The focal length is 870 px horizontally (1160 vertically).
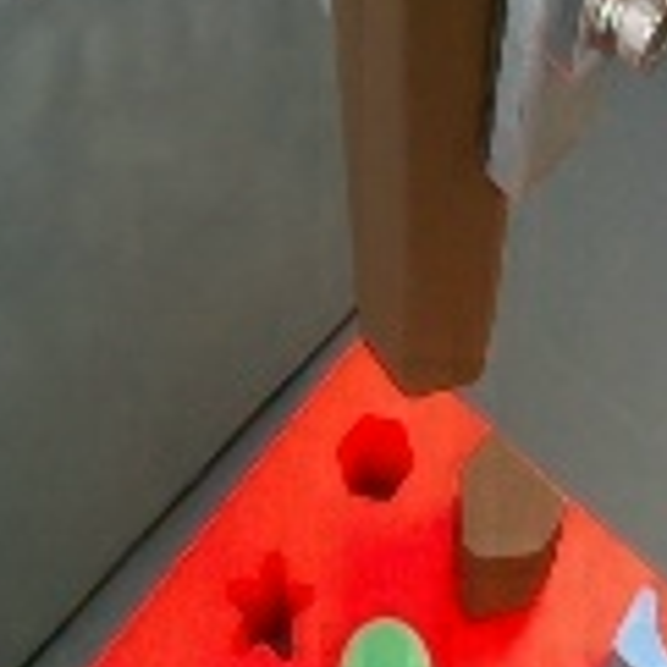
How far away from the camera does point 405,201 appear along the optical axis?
0.15 m

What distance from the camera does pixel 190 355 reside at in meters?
0.45

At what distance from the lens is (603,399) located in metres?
0.47

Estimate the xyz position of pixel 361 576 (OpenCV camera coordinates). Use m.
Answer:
(0.012, 0.077, 0.378)

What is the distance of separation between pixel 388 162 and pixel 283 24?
34.5cm

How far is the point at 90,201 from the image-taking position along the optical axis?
0.42 m

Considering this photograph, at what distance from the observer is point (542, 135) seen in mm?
130

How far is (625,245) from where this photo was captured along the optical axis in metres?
0.52

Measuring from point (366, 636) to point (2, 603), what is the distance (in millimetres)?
190

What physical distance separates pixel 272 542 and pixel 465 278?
239 mm

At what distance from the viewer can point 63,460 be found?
0.42 meters

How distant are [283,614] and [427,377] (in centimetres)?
25.1

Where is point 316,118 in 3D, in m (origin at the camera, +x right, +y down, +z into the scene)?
(-0.009, -0.091, 0.483)

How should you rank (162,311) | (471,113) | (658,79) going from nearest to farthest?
(471,113) → (162,311) → (658,79)

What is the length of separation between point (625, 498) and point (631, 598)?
0.268 feet

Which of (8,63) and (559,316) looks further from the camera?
(559,316)

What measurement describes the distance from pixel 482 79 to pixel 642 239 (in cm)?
42.0

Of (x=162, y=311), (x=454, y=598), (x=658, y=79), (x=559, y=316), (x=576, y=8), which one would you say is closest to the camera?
(x=576, y=8)

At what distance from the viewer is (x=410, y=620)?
0.37m

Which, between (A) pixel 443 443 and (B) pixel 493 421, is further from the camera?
(B) pixel 493 421

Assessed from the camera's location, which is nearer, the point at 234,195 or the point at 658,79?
the point at 234,195

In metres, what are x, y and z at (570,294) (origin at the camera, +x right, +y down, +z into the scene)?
(0.140, -0.017, 0.501)

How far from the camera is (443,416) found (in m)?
0.41
